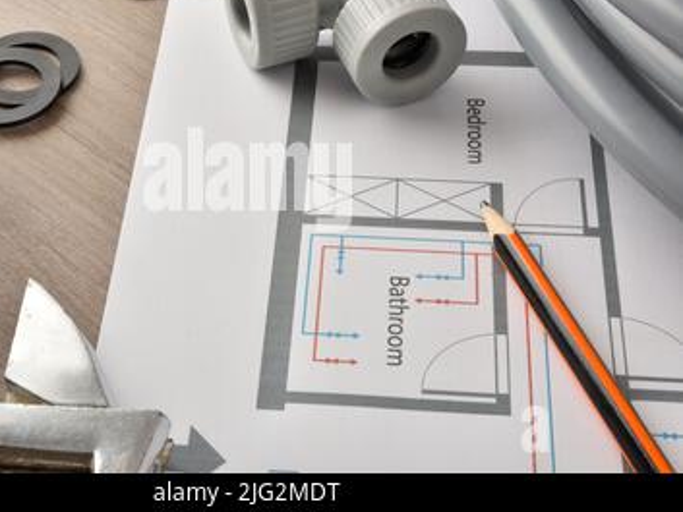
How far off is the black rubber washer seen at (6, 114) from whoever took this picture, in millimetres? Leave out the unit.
521
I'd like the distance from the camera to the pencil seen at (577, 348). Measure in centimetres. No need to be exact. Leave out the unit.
45
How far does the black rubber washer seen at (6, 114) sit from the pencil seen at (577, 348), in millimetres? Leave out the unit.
181
